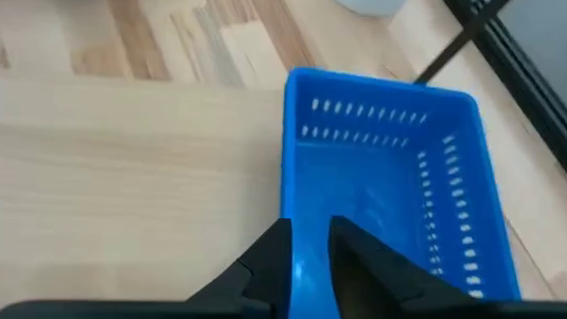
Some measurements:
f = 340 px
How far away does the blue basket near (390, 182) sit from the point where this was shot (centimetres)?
24.4 cm
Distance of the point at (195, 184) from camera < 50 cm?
yes
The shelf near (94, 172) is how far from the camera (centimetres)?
21.3 cm
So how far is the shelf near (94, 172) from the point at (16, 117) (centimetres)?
6.4 cm
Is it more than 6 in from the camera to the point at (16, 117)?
yes
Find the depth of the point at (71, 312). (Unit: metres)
0.033 m
